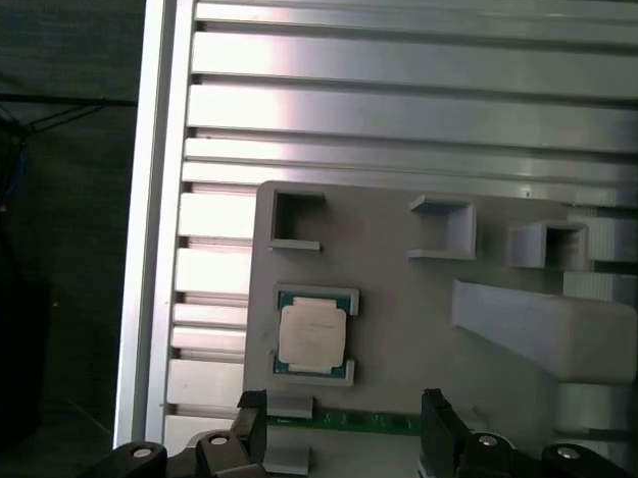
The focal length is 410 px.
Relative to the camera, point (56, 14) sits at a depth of 46.9 in.
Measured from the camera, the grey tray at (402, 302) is 11.1 in away.
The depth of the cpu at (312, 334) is 10.5 in.
